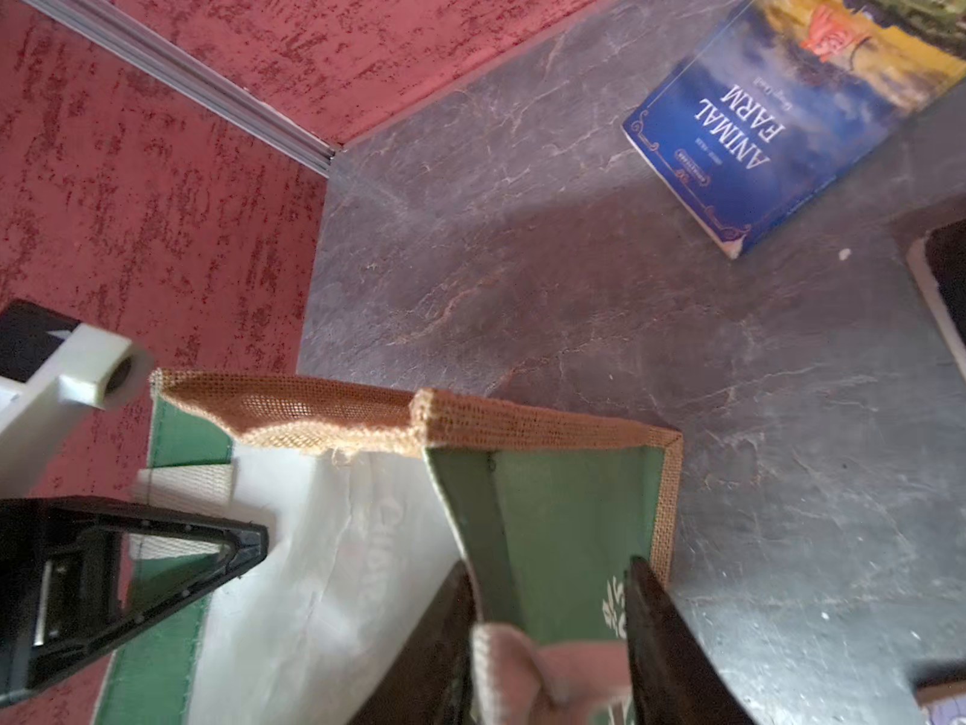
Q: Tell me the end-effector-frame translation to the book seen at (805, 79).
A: right by 18.0 centimetres, up by 12.2 centimetres, forward by 27.1 centimetres
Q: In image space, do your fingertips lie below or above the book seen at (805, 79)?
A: below
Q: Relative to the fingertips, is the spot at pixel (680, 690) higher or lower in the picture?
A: lower
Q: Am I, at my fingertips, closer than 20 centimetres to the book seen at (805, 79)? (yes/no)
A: no
